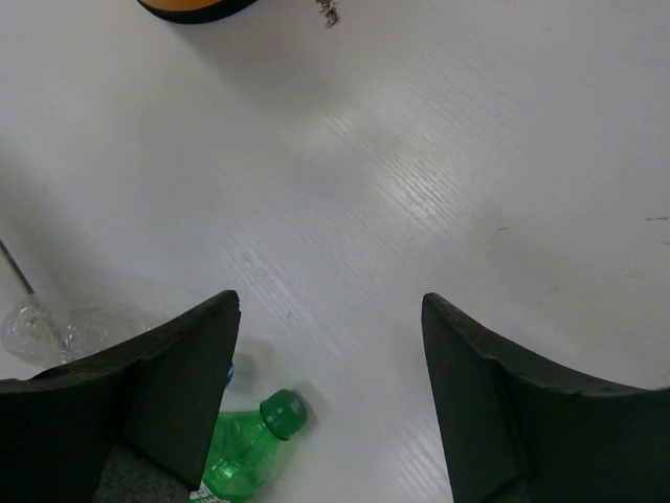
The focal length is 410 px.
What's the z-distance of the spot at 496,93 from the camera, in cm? Roughly 25.9 cm
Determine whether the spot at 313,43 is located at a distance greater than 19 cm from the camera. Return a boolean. True
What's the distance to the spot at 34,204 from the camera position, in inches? Roughly 16.6 in
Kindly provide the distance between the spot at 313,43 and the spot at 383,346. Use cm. Roughly 22.8 cm
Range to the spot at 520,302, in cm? Roughly 24.8 cm
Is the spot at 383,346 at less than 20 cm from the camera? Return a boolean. False
